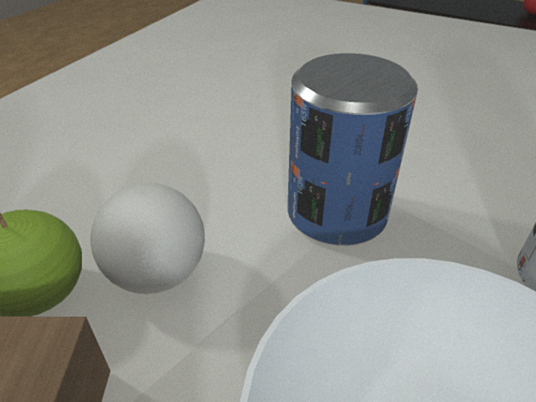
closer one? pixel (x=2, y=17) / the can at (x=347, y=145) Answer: The can at (x=347, y=145).
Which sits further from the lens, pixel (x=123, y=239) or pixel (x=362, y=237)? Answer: Pixel (x=362, y=237).
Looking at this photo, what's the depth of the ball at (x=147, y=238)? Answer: ~242 mm.
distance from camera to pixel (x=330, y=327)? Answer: ~238 mm.
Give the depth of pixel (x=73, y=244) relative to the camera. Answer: ~263 mm.
